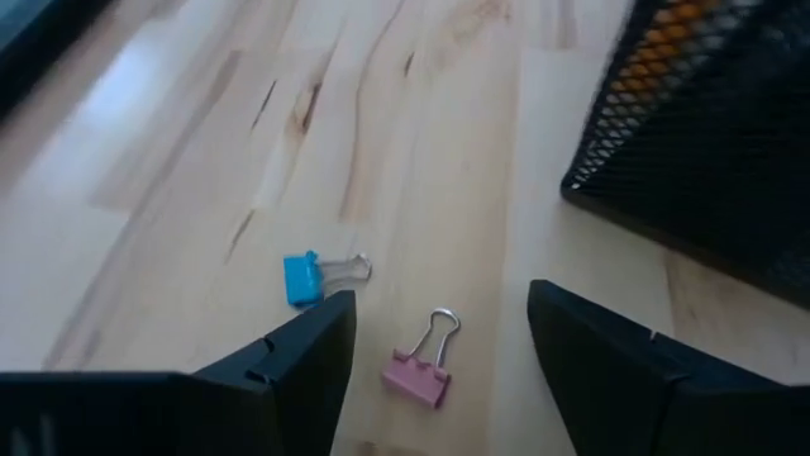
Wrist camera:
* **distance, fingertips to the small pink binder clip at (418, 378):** 0.021 metres
